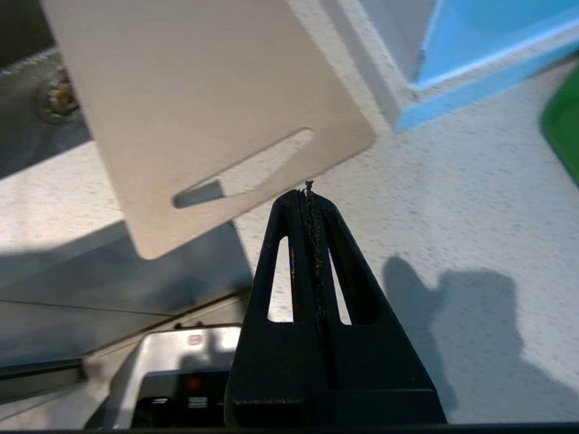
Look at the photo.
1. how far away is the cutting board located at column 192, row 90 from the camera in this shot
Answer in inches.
15.8
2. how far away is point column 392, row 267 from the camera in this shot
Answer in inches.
13.3
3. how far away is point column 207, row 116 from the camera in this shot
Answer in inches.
15.4
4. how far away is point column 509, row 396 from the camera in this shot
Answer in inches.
11.8
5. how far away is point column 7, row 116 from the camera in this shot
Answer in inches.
27.6
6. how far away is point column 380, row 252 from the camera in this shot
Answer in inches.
13.4
